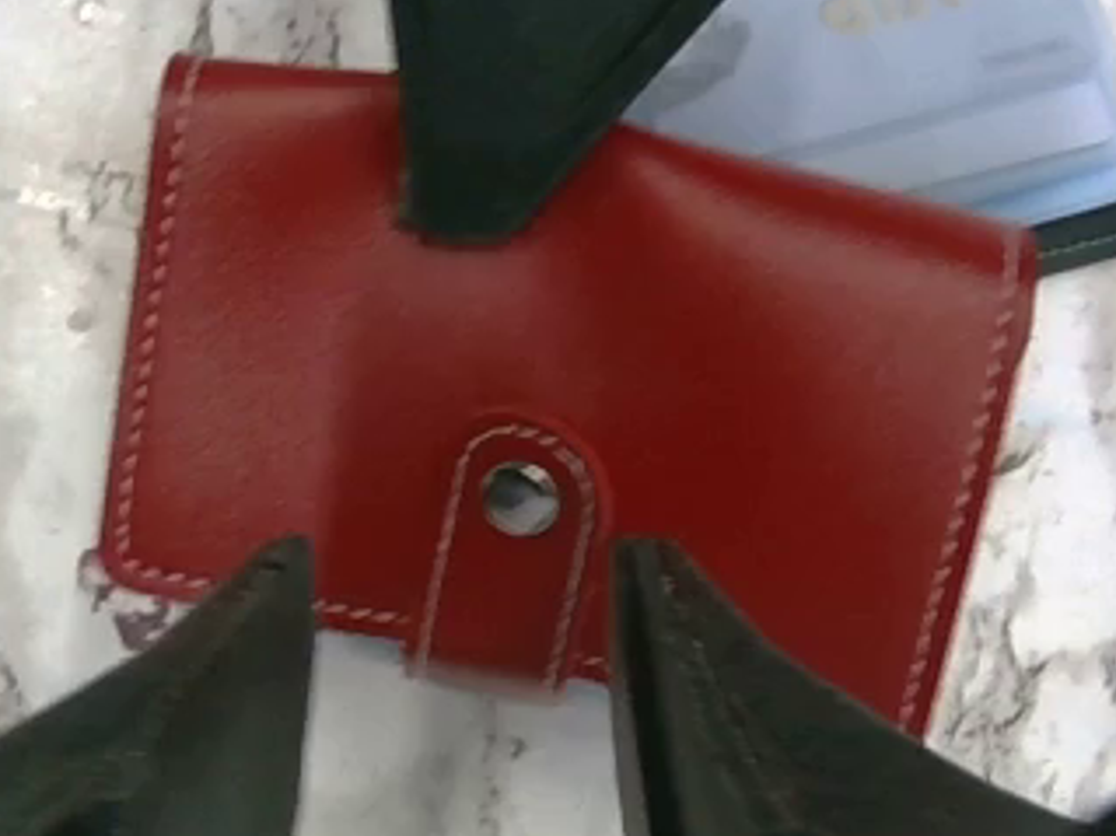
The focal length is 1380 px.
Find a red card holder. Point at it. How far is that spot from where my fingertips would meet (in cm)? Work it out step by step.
Where the fingertips would meet: pixel (467, 575), depth ≈ 14.9 cm
Red card holder: pixel (739, 358), depth ≈ 15.7 cm
Ahead = object depth − fingertip depth = 15.7 − 14.9 = 0.8 cm
Right of the fingertips ≈ 3.1 cm
Down from the fingertips ≈ -2.4 cm
Straight-line distance = √(ahead² + right² + down²) = √(0.8² + 3.1² + (-2.4)²) = 4.0 cm
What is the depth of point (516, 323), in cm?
16.0
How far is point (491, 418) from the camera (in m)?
0.162
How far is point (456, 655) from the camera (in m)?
0.169
